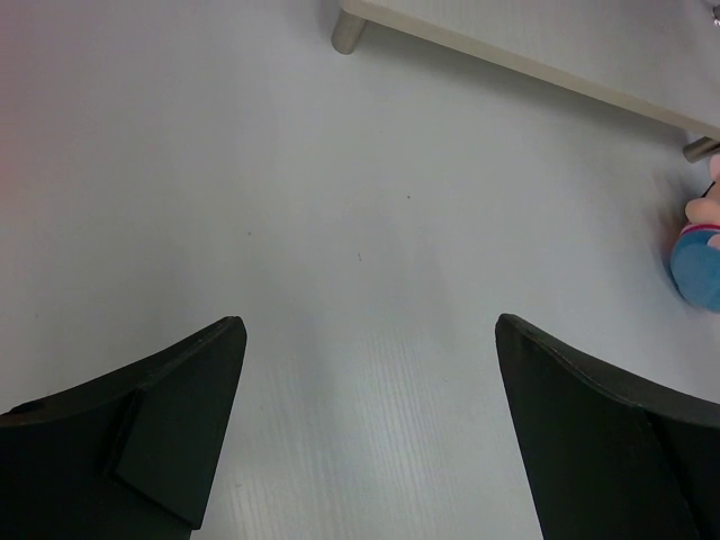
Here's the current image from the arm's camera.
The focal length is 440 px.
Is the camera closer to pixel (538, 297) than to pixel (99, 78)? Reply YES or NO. NO
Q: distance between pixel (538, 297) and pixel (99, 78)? 39.1 cm
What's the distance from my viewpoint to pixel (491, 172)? 41.8 cm
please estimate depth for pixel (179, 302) 28.7 cm
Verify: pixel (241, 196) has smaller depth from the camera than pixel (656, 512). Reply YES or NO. NO
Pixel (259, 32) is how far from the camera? 37.0 cm
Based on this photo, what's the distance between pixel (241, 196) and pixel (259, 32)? 15.5 cm
